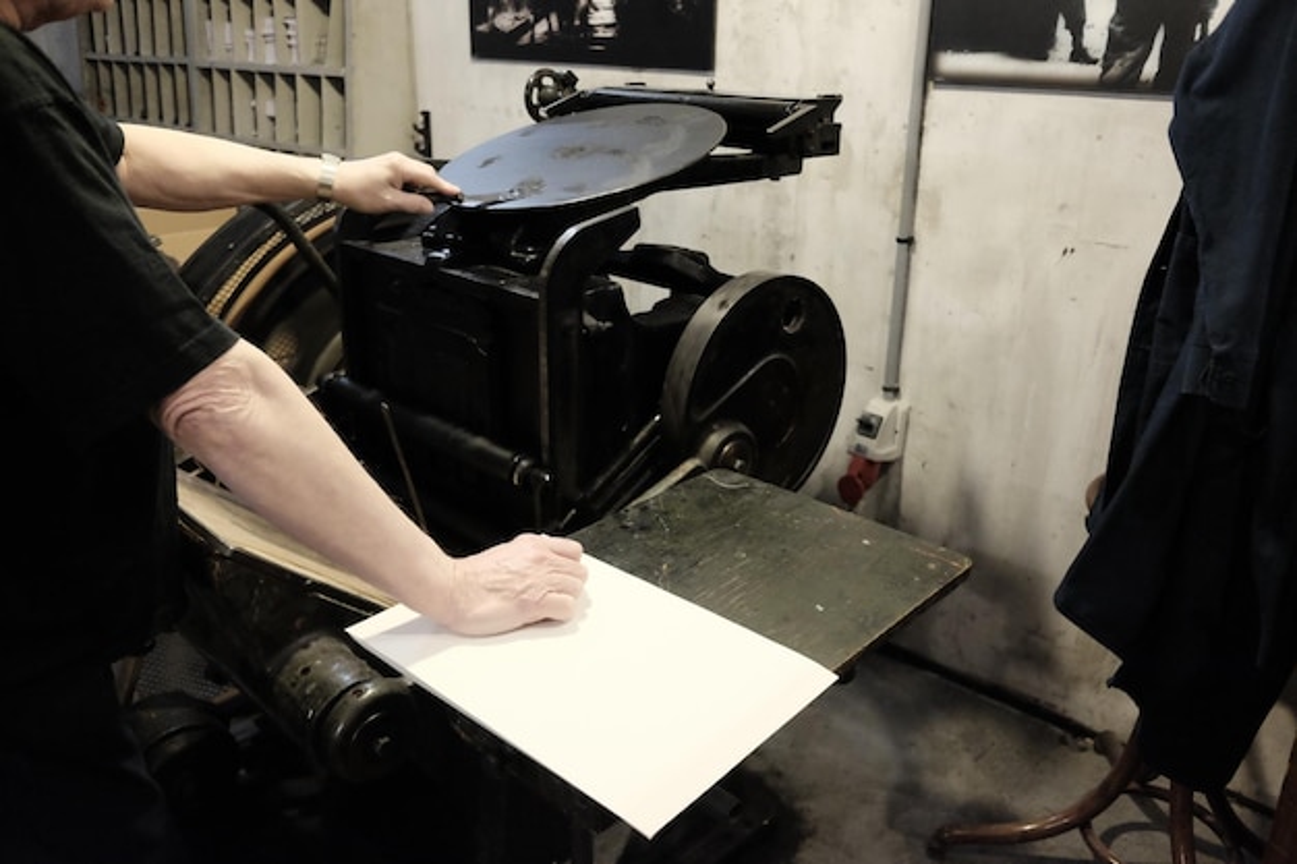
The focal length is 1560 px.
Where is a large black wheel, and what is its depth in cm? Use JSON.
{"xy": [276, 284], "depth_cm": 208.5}
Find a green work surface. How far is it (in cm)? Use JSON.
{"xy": [777, 562], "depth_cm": 146.3}
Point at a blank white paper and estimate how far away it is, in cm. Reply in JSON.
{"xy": [614, 693], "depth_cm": 126.5}
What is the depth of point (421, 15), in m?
2.818
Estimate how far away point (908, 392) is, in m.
2.210
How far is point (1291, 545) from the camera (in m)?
1.486
